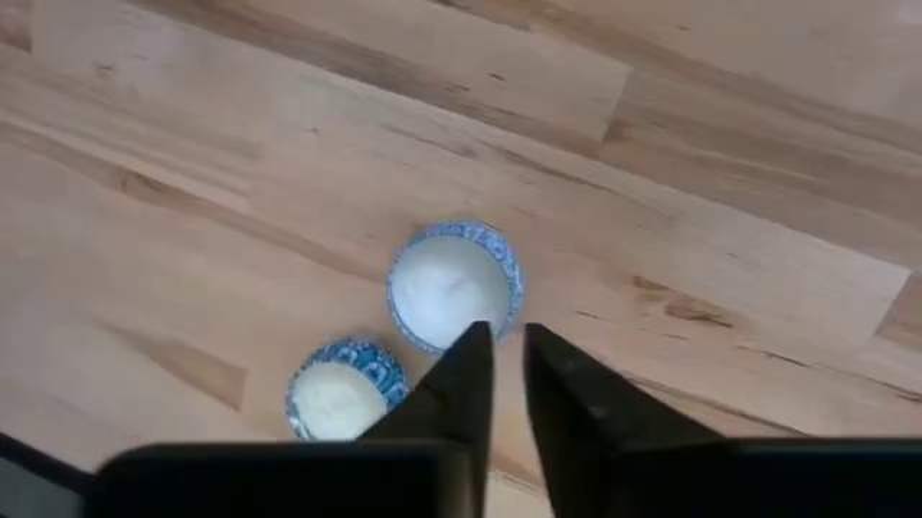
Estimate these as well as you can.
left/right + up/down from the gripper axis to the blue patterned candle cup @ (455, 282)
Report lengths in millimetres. left 17, down 30
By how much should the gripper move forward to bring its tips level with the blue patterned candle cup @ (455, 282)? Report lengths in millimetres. 102
